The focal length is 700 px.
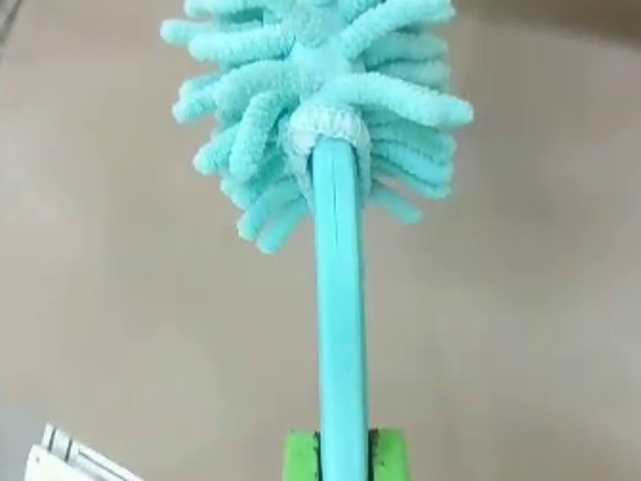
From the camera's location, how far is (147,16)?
0.622m

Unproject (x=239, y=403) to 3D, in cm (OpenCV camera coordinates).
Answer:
(-6.1, 12.4, 51.6)

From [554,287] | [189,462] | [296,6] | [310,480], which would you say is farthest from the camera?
[189,462]

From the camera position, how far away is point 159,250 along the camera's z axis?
22.67 inches

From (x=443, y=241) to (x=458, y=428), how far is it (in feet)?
0.403

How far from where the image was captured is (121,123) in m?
0.619

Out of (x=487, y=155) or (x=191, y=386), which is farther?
(x=191, y=386)

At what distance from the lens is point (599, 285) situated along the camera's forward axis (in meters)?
0.403

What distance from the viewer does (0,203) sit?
69.5 cm

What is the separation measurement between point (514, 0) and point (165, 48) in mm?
314

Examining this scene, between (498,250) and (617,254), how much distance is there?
76 millimetres

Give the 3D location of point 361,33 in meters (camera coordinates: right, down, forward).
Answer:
(0.009, -0.044, 0.145)

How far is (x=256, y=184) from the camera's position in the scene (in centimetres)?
15.8

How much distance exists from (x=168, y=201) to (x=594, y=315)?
35.1cm

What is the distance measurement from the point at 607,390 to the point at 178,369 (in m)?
0.330

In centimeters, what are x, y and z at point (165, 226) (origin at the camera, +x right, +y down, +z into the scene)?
(-13.1, -1.3, 57.6)

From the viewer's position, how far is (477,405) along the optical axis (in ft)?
1.410

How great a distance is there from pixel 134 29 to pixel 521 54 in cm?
36.8

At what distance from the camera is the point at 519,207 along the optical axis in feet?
1.423

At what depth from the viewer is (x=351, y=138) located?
0.457 ft

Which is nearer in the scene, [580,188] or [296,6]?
[296,6]

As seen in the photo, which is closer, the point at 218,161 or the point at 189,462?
the point at 218,161

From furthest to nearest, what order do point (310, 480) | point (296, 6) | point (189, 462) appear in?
point (189, 462)
point (296, 6)
point (310, 480)
